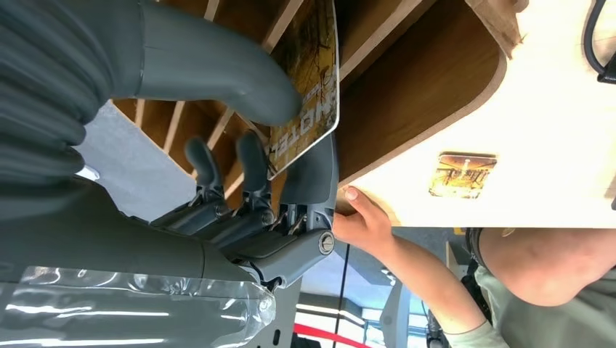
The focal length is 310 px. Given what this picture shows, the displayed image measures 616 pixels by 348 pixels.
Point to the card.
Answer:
(309, 88)

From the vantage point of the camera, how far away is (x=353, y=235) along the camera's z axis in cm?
42.4

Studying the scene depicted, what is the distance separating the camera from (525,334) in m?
0.65

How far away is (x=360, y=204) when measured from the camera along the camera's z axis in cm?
39.0
